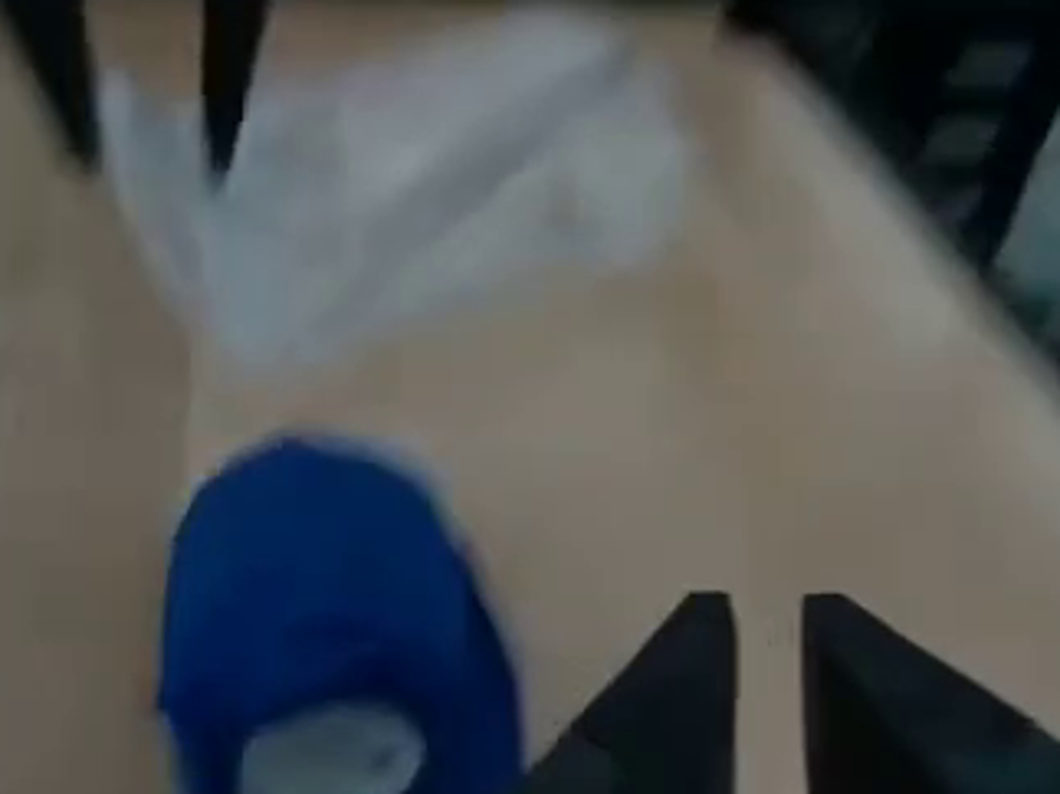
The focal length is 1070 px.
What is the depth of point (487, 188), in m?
0.366
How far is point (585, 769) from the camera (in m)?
0.068
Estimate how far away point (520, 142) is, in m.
0.394
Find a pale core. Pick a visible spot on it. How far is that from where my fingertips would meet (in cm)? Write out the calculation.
Where the fingertips would meet: pixel (769, 645), depth ~ 11.0 cm
Pale core: pixel (326, 762), depth ~ 16.7 cm
Ahead = object depth - fingertip depth = 16.7 - 11.0 = 5.7 cm
Right of the fingertips ~ -6.4 cm
Down from the fingertips ~ 2.9 cm
Distance = sqrt(ahead**2 + right**2 + down**2) = sqrt(5.7**2 + (-6.4)**2 + 2.9**2) = 9.0 cm
